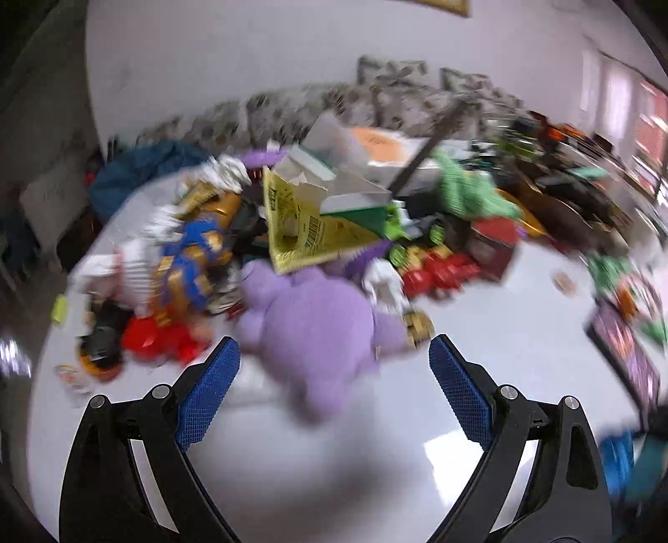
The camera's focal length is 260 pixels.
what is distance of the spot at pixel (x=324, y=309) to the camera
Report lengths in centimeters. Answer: Approximately 15.4 cm.
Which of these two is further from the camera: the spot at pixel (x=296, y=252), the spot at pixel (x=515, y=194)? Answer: The spot at pixel (x=515, y=194).
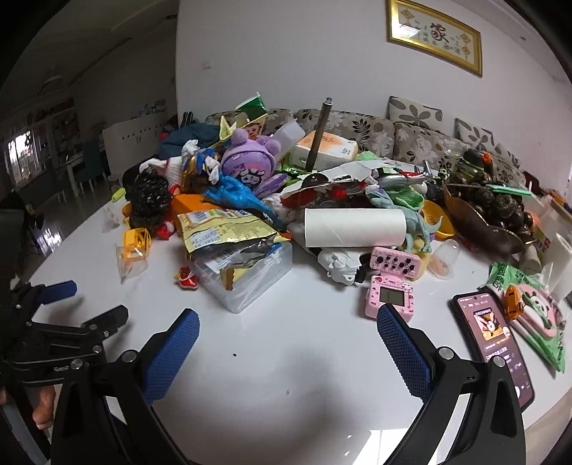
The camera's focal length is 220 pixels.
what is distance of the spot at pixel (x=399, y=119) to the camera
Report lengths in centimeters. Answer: Approximately 136.0 cm.
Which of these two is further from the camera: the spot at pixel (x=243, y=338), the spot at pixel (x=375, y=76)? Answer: The spot at pixel (x=375, y=76).
